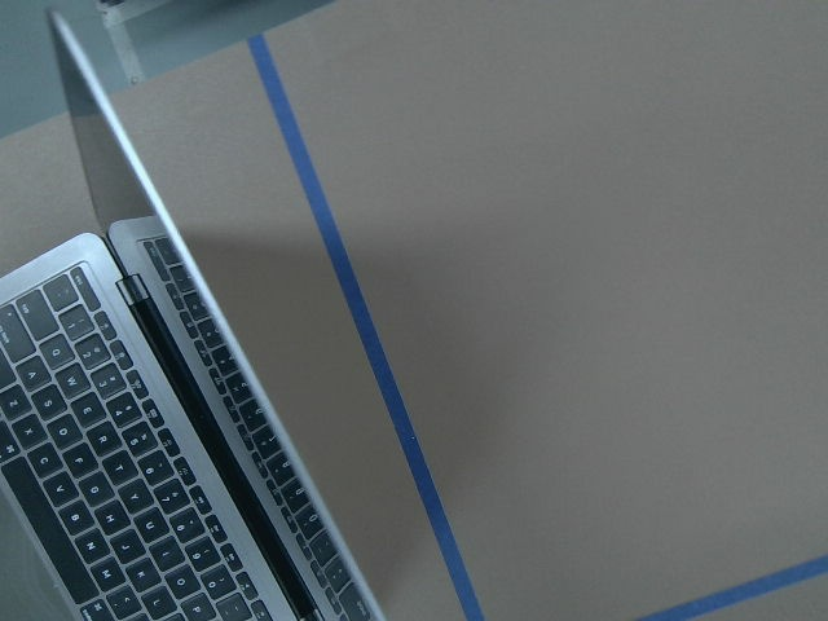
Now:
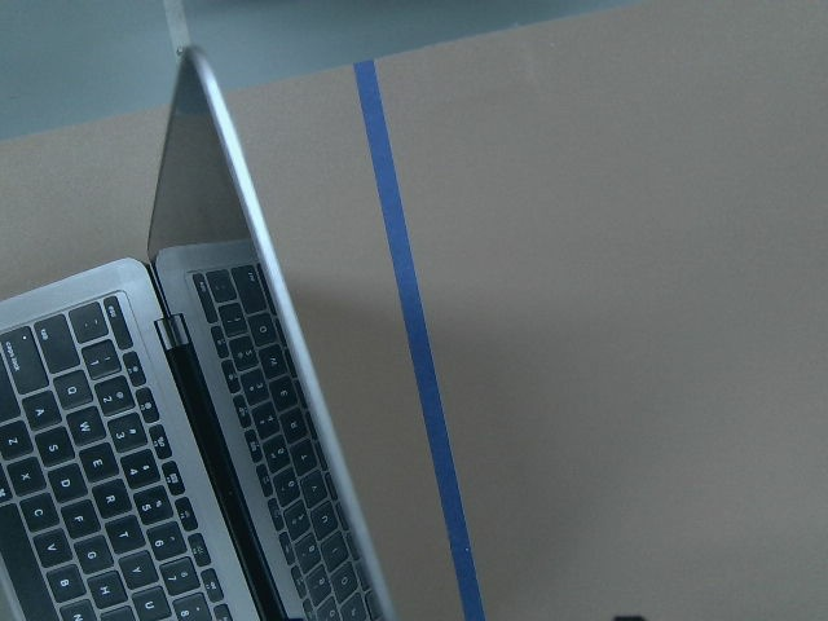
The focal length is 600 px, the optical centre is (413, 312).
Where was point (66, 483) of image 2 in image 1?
[64, 431]
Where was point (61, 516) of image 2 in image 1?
[64, 462]
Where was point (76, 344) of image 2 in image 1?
[54, 313]
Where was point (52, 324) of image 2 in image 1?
[30, 299]
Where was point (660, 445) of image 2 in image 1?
[565, 321]
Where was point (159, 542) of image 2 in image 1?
[150, 470]
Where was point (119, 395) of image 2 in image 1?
[96, 350]
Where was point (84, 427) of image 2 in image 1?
[71, 382]
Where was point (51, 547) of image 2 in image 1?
[59, 488]
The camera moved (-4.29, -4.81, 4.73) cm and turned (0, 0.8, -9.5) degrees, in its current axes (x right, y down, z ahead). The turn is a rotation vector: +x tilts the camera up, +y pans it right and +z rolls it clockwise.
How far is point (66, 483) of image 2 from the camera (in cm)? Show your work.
Match in image 1: (64, 431)
Lens distortion: small
Corrected for the turn = (64, 431) rotated by (0, -0.8, 9.5) degrees = (38, 372)
Parallax in y = 372 - 483 = -111 px
Pixels from centre = 372 - 312 = 60 px
Depth = (focal length * move down - pixels from centre * move ahead) / parallax = (600 * (-4.81) - 60 * 4.73) / (-111) = (-2886 - 283.8) / (-111) = -3169.8 / (-111) = 28.6 cm
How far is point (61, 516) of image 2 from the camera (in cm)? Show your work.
Match in image 1: (64, 462)
Lens distortion: small
Corrected for the turn = (64, 462) rotated by (0, -0.8, 9.5) degrees = (33, 402)
Parallax in y = 402 - 516 = -114 px
Pixels from centre = 402 - 312 = 90 px
Depth = (focal length * move down - pixels from centre * move ahead) / parallax = (600 * (-4.81) - 90 * 4.73) / (-114) = (-2886 - 425.7) / (-114) = -3311.7 / (-114) = 29.0 cm
